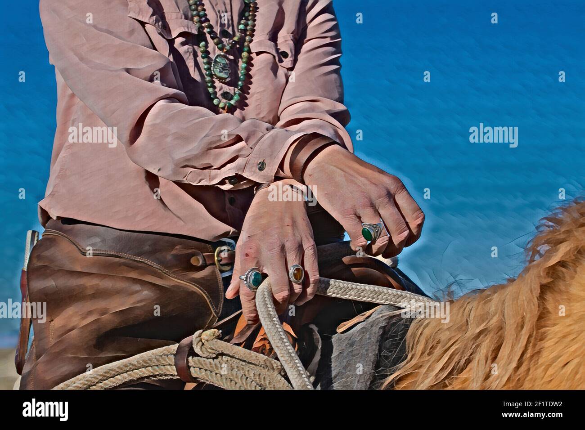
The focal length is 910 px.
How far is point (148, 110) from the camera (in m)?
1.083
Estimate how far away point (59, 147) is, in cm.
118.9
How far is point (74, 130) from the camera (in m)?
1.165
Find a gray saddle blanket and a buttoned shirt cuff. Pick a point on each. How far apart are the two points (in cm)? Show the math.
Gray saddle blanket: at (363, 352), depth ≈ 99.8 cm
Buttoned shirt cuff: at (269, 154), depth ≈ 105.4 cm
Offset across the image ≈ 24.4 cm
Depth offset = 105.4 - 99.8 = 5.6 cm
Distance = sqrt(offset across the image^2 + depth offset^2) = sqrt(24.4^2 + 5.6^2) = 25.0 cm
